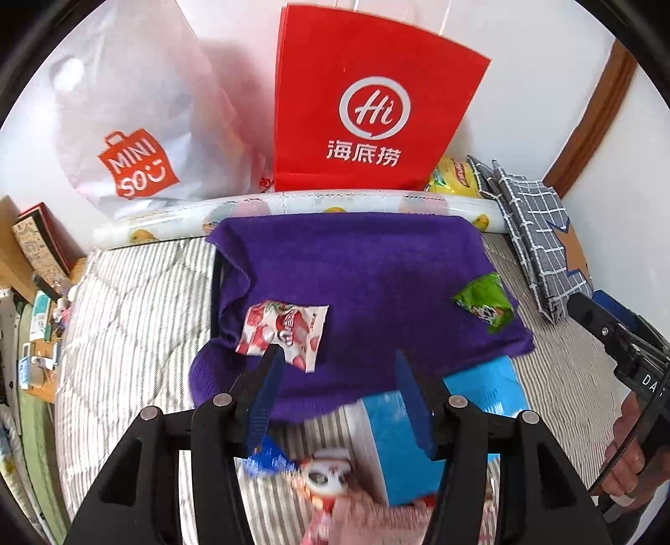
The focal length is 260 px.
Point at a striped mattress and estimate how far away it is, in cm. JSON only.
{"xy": [138, 328], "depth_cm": 21.2}
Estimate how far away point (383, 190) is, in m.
0.322
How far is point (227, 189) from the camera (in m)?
0.285
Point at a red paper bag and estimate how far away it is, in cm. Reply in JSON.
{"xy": [373, 97], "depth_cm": 23.2}
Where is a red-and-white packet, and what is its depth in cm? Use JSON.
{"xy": [294, 328], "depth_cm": 22.1}
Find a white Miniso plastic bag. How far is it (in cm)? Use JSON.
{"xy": [147, 135], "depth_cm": 17.3}
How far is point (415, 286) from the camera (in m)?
0.299
